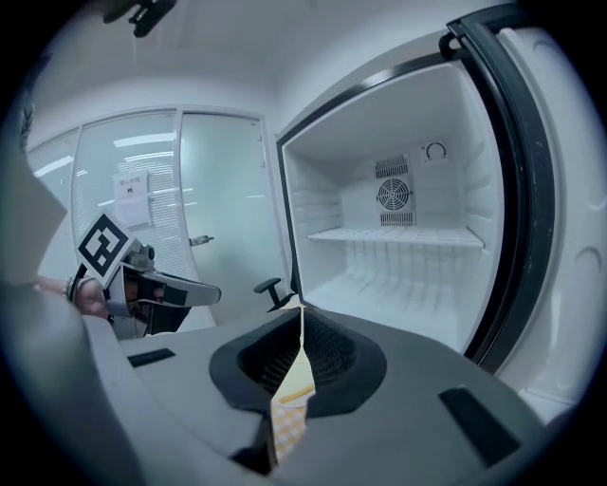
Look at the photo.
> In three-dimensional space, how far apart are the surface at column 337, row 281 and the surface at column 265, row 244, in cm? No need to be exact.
approximately 123 cm
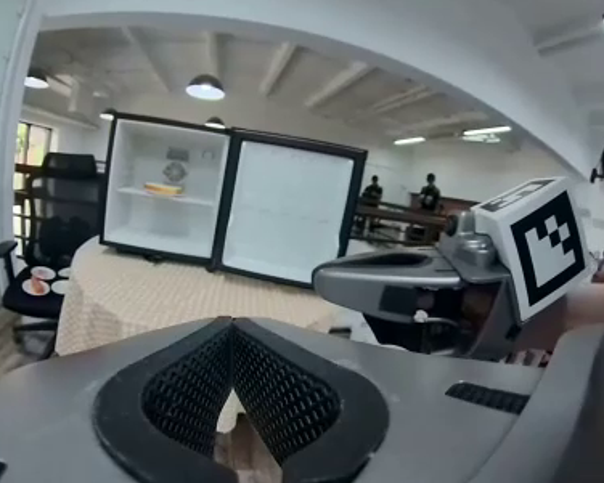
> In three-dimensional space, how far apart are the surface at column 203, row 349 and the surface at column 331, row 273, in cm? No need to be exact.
approximately 12 cm
